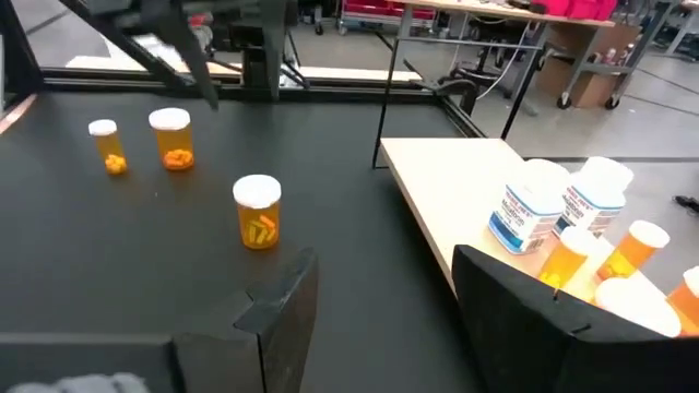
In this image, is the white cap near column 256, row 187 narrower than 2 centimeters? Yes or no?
No.
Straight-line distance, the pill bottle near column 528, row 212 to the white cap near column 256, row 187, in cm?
25.1 centimeters.
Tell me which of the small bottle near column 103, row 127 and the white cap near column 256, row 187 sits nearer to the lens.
The white cap.
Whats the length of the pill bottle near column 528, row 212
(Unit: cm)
9.0 centimeters.
